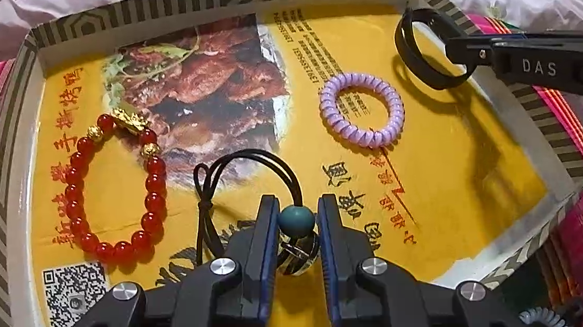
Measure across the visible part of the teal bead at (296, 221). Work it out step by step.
Actual size ≈ 1.2 cm
Edge pixels: (296, 205), (296, 238)
Size in pixels = 238 - 205 = 33 px
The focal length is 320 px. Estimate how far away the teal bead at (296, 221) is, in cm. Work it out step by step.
Distance = focal length · actual size / size in pixels = 320 · 1.2 / 33 = 11.6 cm
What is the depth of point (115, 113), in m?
0.153
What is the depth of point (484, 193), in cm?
16.6
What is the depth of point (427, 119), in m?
0.195
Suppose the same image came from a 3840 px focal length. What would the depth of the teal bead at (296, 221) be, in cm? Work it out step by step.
Distance = focal length · actual size / size in pixels = 3840 · 1.2 / 33 = 139.6 cm
